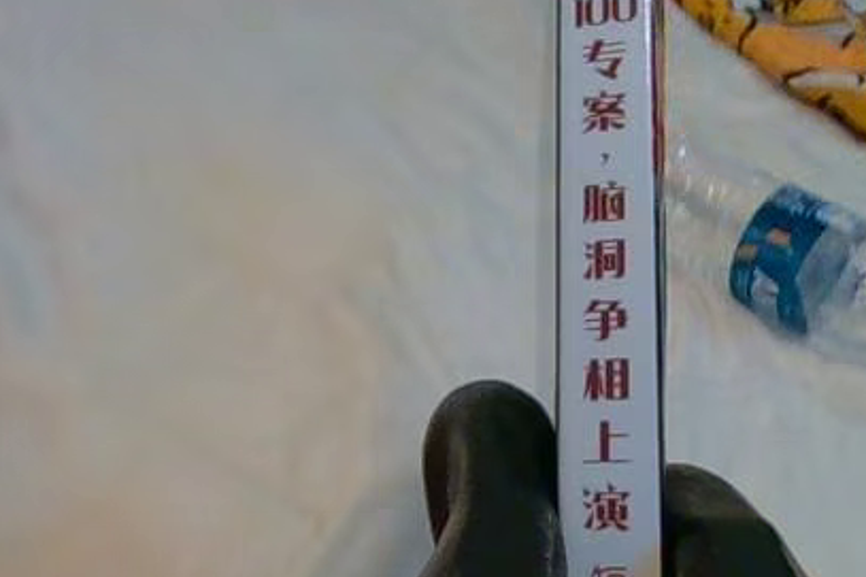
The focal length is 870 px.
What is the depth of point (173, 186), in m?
0.393
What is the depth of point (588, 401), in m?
0.080
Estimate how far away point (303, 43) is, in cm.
53.2
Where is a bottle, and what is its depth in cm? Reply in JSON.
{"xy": [805, 262], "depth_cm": 40.7}
